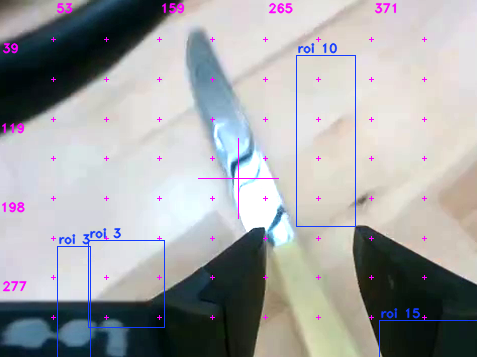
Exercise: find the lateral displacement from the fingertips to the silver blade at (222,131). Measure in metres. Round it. For the silver blade at (222,131): 0.04 m left.
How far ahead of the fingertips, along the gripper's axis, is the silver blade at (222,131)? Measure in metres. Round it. The silver blade at (222,131): 0.05 m.
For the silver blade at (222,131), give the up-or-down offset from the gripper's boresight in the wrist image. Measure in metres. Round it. Nudge it 0.03 m up.
